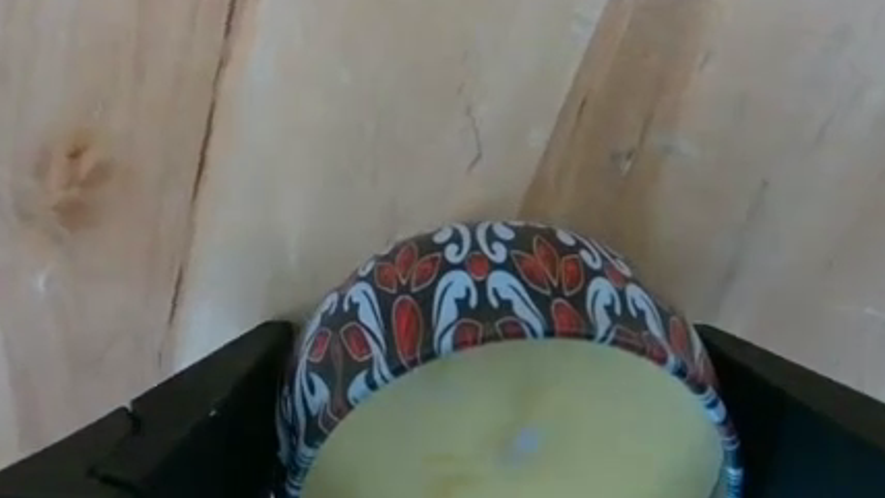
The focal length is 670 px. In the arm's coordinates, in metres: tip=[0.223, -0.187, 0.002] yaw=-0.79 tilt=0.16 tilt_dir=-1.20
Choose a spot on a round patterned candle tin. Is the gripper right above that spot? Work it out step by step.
Round patterned candle tin: at (505, 447)
Spot straight below the gripper: (489, 351)
Error right in the image ≈ -0.001 m
Error up in the image ≈ -0.003 m
Image right, in the arm's axes = (cos(yaw), sin(yaw)) = (cos(-0.79), sin(-0.79)) = (0.704, -0.710)
Image up, in the arm's axes = (-sin(yaw), cos(yaw)) = (0.710, 0.704)
Move = error right × image right + error up × image up = -0.001 × (0.704, -0.710) + (-0.003) × (0.710, 0.704) = (-0.003, -0.001) m
New position = tip + move = (0.223, -0.187) + (-0.003, -0.001) = (0.220, -0.188) m
Distance to move = √((-0.003)² + (-0.001)²) = 0.003 m
Lined up (within 0.02 m)? 0.003 < 0.02, so yes
